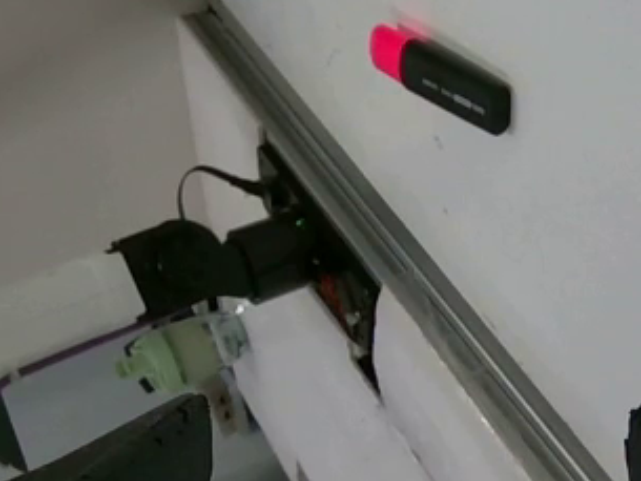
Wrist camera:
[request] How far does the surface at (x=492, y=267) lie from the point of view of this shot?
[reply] roughly 44 centimeters
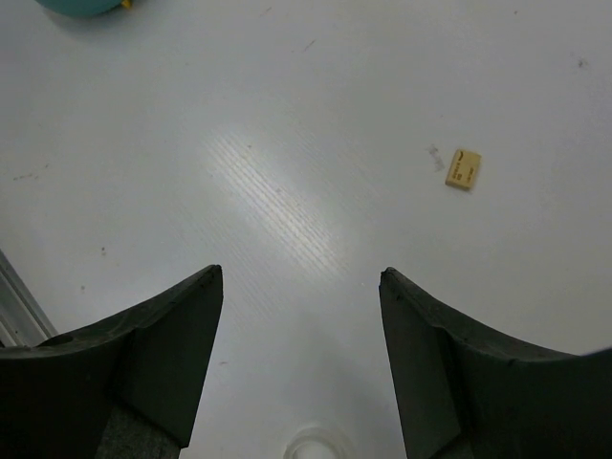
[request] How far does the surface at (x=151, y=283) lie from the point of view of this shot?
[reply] roughly 36 centimeters
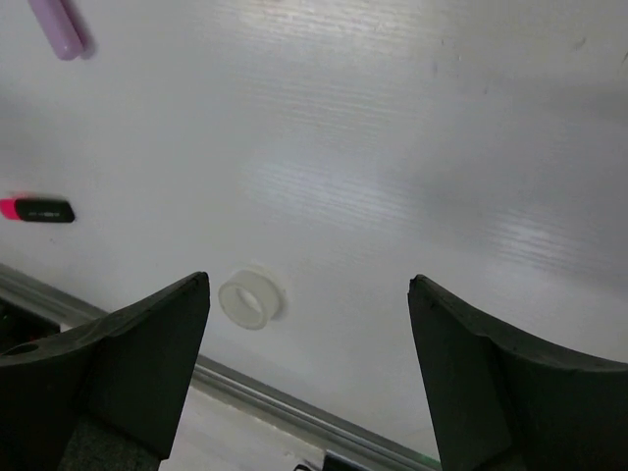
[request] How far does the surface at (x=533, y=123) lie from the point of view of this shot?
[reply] roughly 20 centimeters
